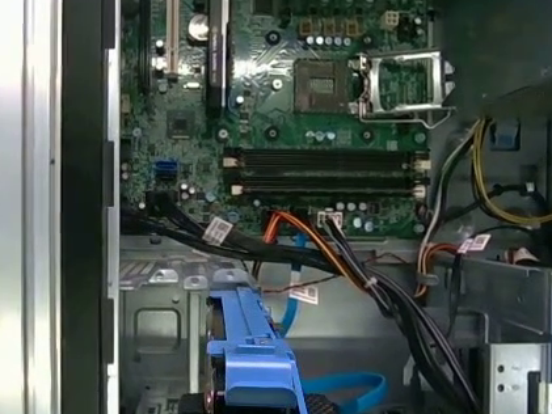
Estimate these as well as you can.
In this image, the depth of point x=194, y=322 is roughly 407 mm.
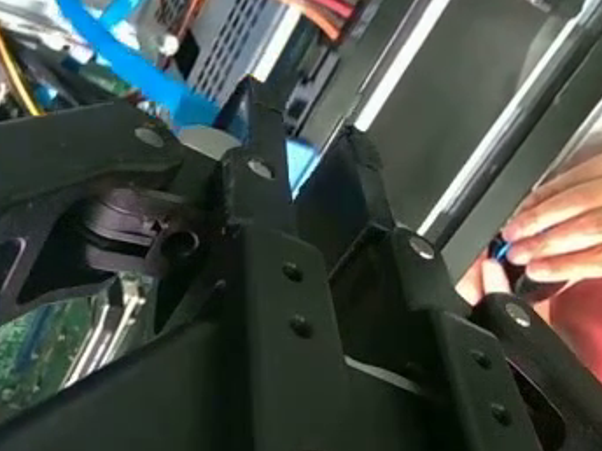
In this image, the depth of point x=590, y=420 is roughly 103 mm.
